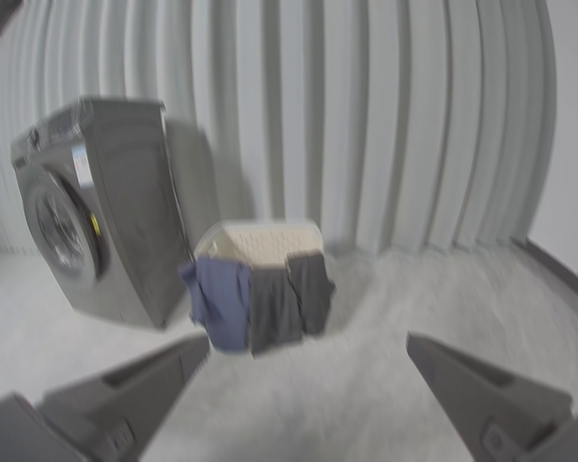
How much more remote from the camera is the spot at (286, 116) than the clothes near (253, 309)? 30.8 centimeters
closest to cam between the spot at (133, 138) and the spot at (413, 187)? The spot at (133, 138)
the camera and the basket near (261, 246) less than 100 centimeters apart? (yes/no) Yes
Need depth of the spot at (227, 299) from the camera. 58.0 centimeters
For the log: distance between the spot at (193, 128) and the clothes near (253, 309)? 87.9 centimeters
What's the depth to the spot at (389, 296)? 87.6 centimeters
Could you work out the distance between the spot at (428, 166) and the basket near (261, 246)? 88.5 centimeters
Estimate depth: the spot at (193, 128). 93.7 centimeters
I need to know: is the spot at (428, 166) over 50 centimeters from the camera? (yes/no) Yes
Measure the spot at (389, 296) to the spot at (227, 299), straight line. 69.8 centimeters
